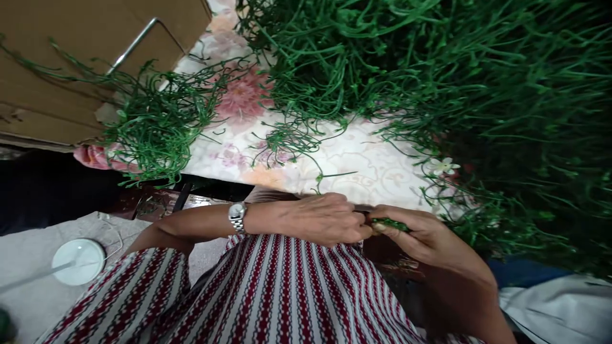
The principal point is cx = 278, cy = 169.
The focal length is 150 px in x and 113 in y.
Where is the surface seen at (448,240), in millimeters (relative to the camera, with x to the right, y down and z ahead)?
(175, 97, 155)

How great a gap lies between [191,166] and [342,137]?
262 mm

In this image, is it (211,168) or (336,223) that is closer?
(336,223)

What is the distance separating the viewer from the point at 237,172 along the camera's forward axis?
25.3 cm

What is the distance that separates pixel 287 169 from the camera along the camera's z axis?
245 mm

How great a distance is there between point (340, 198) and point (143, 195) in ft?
2.30

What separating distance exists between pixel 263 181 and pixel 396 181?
0.20m

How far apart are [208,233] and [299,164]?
184mm

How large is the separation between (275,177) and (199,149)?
5.75 inches

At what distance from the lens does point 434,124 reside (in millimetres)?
225

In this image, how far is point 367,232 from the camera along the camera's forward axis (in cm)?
17.6

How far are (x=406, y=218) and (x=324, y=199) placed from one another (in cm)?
9.3

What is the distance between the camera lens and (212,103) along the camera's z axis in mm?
249

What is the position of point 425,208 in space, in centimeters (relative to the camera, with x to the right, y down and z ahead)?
(21.7, 7.6, 22.1)

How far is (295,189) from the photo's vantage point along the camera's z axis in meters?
0.24

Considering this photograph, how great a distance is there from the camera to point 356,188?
231 millimetres

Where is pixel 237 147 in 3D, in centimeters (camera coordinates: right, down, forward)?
(-6.9, -4.9, 25.8)

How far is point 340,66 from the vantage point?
150mm

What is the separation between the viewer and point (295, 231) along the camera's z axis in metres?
0.17

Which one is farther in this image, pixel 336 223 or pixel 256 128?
pixel 256 128
